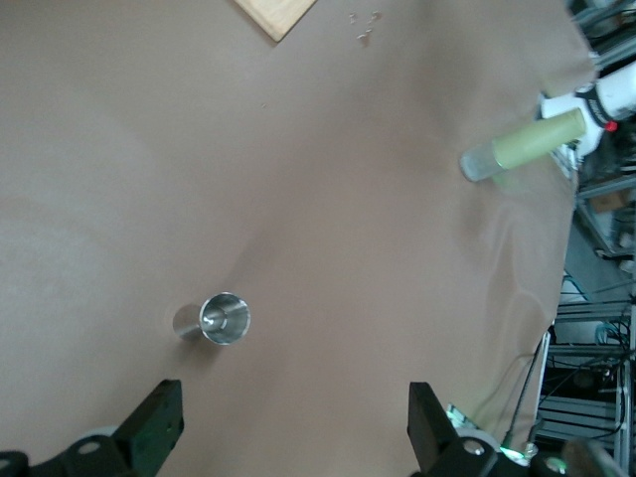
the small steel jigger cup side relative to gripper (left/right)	Left.
